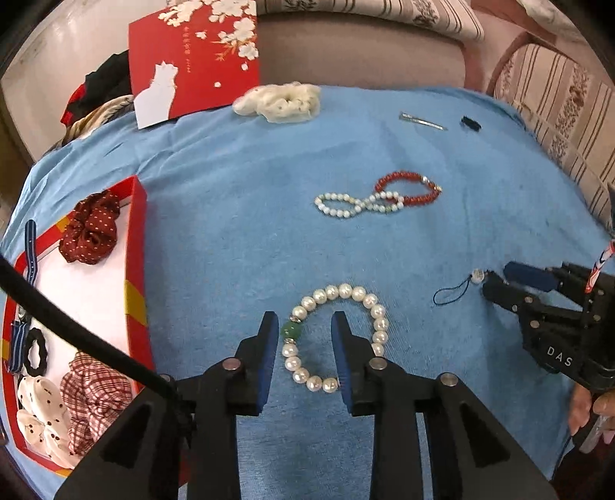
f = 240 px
**Question:** Can you measure the blue cloth at (231, 231) to the red tray at (135, 269)? A rough figure will do.
**Answer:** 3 inches

**Question:** Can you measure the point at (187, 229) to the point at (224, 107)? A rough figure will do.
**Answer:** 10 inches

**Question:** Can you measure the point at (403, 285) to the point at (506, 262)? A rough figure will do.
**Answer:** 5 inches

